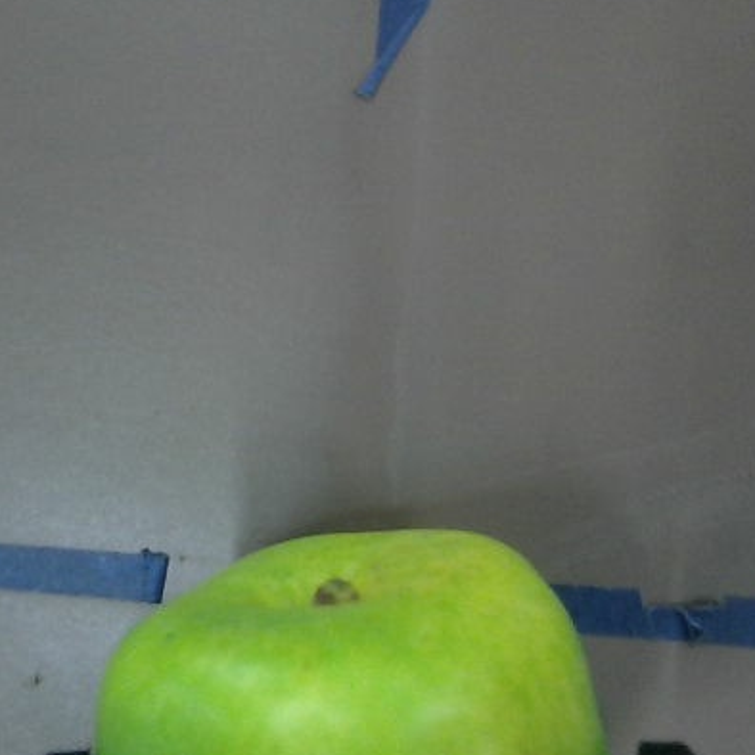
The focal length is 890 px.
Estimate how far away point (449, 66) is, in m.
0.173
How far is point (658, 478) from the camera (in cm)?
17.3
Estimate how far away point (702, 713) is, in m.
0.176
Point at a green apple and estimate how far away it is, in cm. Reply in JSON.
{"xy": [355, 723], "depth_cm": 12.2}
